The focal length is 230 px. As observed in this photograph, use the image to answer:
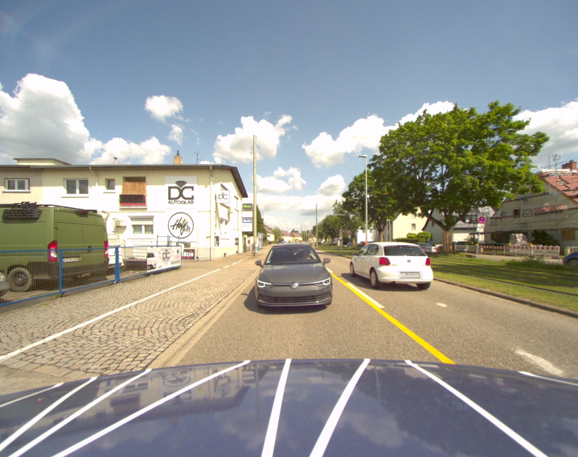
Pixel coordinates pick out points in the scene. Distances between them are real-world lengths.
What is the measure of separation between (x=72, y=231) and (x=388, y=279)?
957cm

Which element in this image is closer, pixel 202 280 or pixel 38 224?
pixel 38 224

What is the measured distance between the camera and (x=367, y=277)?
295 inches

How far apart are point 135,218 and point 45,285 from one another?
40.7 ft

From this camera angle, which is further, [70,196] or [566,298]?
[70,196]

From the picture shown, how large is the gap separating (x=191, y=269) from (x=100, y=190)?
11.5 meters

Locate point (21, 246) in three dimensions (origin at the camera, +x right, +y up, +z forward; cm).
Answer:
(-758, -50, 656)

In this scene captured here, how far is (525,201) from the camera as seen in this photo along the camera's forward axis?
29.0m

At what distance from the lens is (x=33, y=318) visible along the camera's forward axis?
15.9 ft

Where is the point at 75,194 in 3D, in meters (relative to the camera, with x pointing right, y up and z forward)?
(-16.62, 2.64, 18.31)

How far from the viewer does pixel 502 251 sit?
2624cm

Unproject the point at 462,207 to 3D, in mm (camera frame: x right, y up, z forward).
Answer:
(17197, 2074, 23316)

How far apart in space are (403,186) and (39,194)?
105 ft

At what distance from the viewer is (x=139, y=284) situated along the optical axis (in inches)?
340

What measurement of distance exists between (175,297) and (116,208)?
1549 centimetres

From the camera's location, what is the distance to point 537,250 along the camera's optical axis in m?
21.6

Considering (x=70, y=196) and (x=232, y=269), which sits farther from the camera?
(x=70, y=196)

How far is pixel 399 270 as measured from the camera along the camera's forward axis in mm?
5696

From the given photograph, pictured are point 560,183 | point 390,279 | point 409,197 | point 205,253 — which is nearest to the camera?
point 390,279

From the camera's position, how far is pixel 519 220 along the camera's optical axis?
97.3ft

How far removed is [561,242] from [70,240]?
40.2 m

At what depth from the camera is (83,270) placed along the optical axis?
21.8 feet

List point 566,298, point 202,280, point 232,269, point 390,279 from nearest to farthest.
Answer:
1. point 390,279
2. point 566,298
3. point 202,280
4. point 232,269
